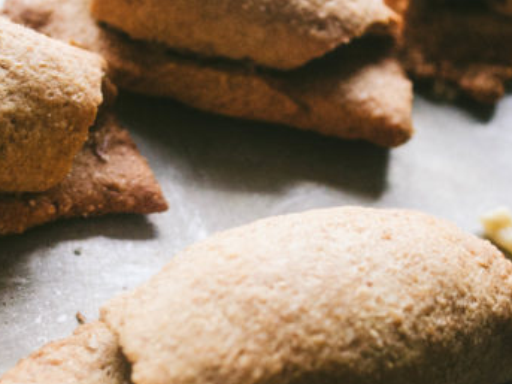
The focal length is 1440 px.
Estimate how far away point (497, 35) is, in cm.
24.2
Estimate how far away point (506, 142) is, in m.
0.233
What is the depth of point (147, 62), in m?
0.219
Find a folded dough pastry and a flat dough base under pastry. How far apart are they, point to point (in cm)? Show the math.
Folded dough pastry: at (254, 368), depth ≈ 16.9 cm
Flat dough base under pastry: at (229, 87), depth ≈ 21.8 cm
Gap across the image ≈ 3.6 cm
Depth gap = 21.8 - 16.9 = 4.9 cm
Straight-line distance = sqrt(gap across the image^2 + depth gap^2) = sqrt(3.6^2 + 4.9^2) = 6.1 cm
